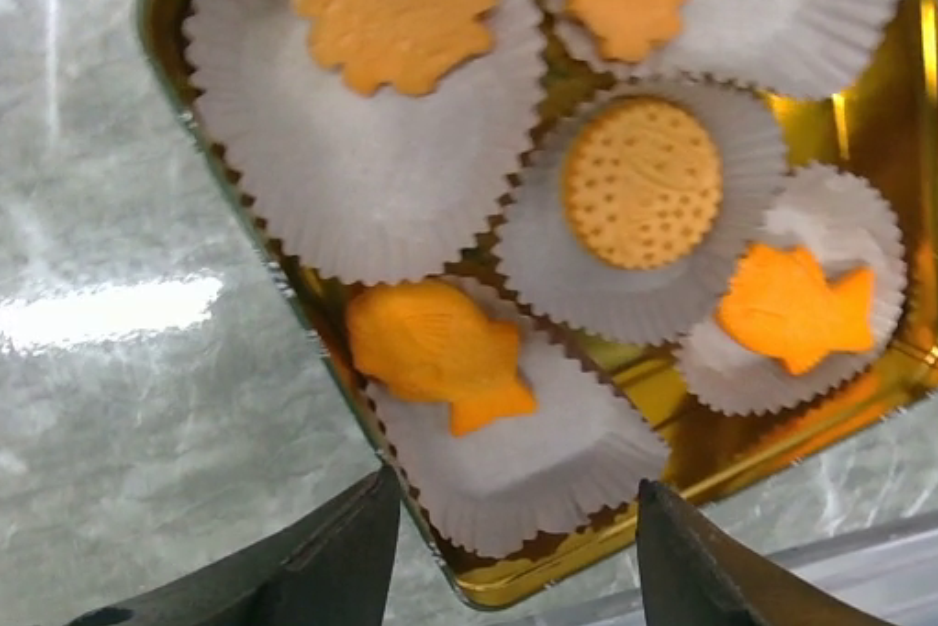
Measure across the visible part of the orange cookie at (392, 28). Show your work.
Actual size ≈ 4.1 cm
Opposite edges: (311, 28), (487, 28)
Apparent size = 487 - 311 = 176 px
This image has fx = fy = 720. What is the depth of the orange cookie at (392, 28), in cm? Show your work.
Distance from the camera = focal length · actual size / apparent size = 720 · 4.1 / 176 = 16.8 cm
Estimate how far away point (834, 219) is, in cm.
22.6
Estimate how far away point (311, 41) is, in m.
0.16
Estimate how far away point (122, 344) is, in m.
0.20
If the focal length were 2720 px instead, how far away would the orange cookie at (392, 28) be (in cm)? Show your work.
Distance from the camera = focal length · actual size / apparent size = 2720 · 4.1 / 176 = 63.4 cm
